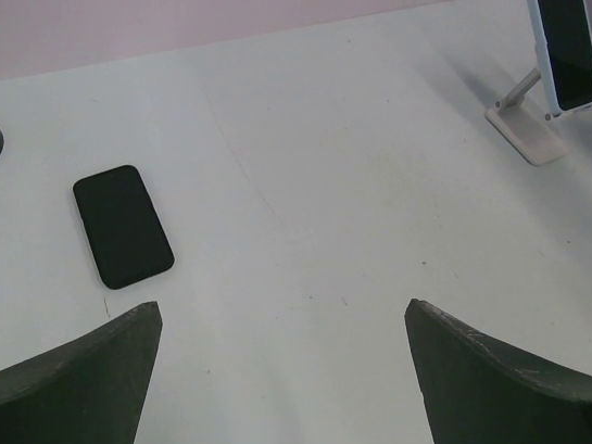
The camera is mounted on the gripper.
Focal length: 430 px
Input: Give me the width of the phone at pixel (130, 249), please. [centimetres]
Output: 7.4 cm
Input: What distance separates the white stand at pixel (519, 123) from the phone at pixel (130, 249)? [centimetres]
Output: 53.9 cm
Input: Of the white stand at pixel (519, 123) and the phone at pixel (130, 249), which sits deeper in the scene?
Output: the white stand
